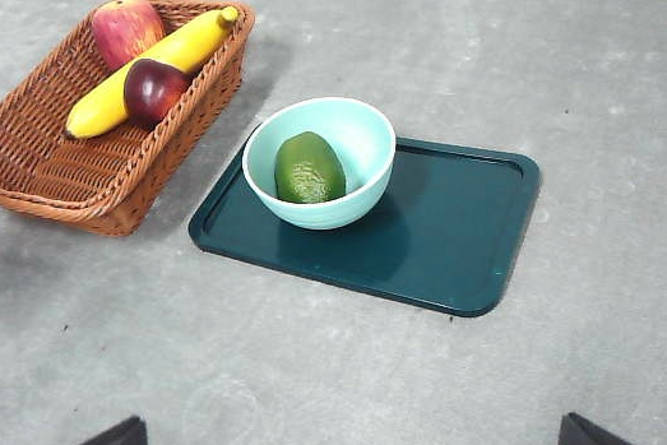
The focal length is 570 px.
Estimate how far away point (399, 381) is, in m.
0.390
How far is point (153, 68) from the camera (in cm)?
51.9
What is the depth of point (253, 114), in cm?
58.1
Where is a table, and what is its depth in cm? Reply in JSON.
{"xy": [319, 399], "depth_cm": 39.1}
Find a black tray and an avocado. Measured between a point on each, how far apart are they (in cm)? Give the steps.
Black tray: pixel (458, 235), depth: about 45.1 cm
Avocado: pixel (307, 167), depth: about 45.2 cm
Offset in the image plane: about 13.0 cm
Depth offset = 45.2 - 45.1 = 0.1 cm
Straight-line distance = sqrt(offset in the image plane^2 + depth offset^2) = sqrt(13.0^2 + 0.1^2) = 13.0 cm
